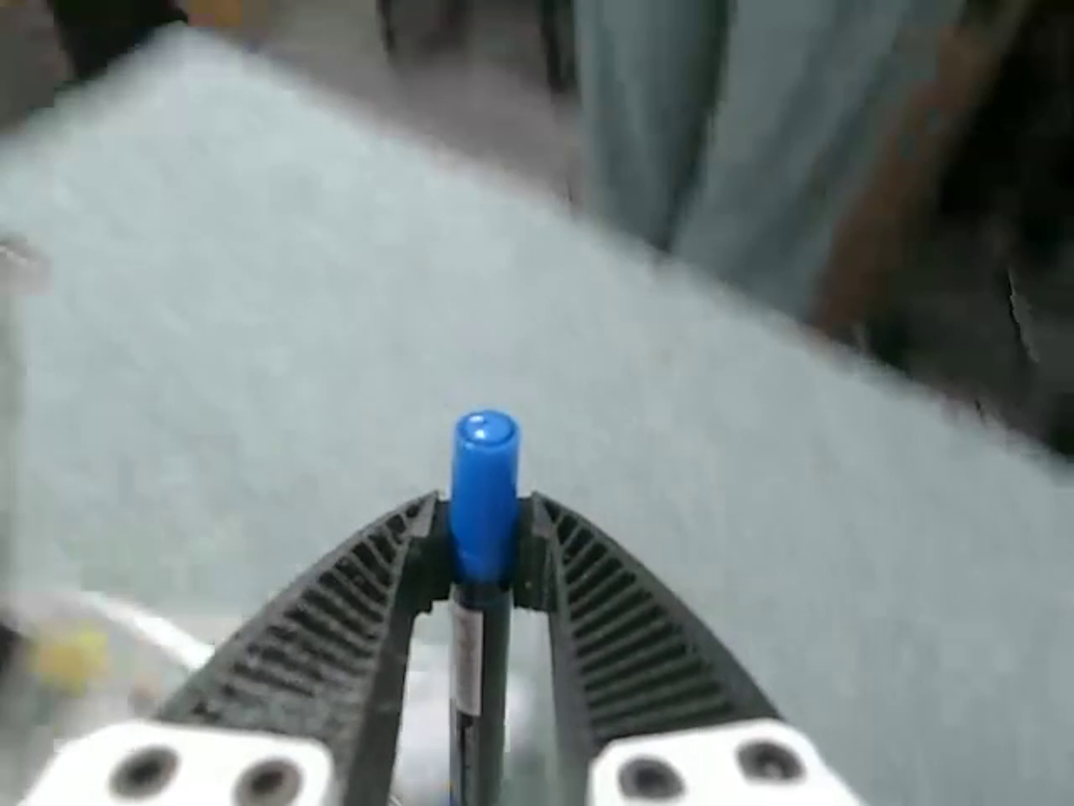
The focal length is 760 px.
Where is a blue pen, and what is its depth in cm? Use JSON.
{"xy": [482, 511], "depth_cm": 12.7}
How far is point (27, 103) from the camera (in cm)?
166.4
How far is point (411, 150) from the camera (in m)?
0.560
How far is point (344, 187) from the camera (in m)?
0.541
